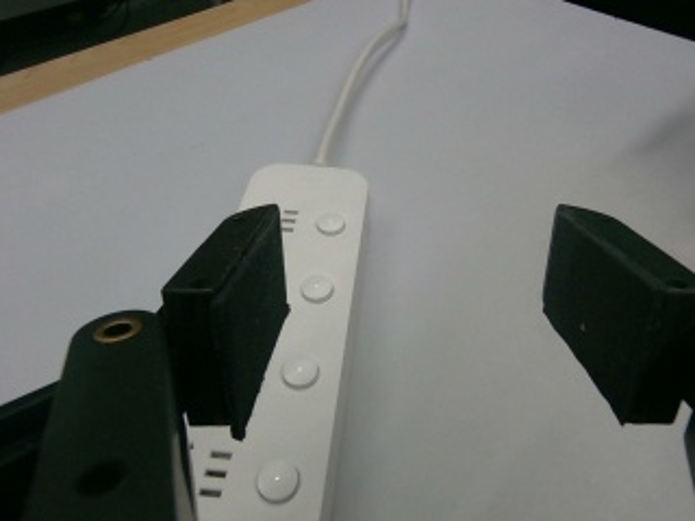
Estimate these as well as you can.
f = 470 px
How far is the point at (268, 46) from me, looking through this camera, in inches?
Roughly 17 inches.

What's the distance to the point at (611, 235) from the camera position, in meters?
It's about 0.09 meters away.

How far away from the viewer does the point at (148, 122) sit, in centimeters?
Maybe 36 centimeters.

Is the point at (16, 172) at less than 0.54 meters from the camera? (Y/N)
Y

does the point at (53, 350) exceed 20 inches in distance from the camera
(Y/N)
N

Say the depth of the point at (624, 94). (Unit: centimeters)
Roughly 38 centimeters from the viewpoint.

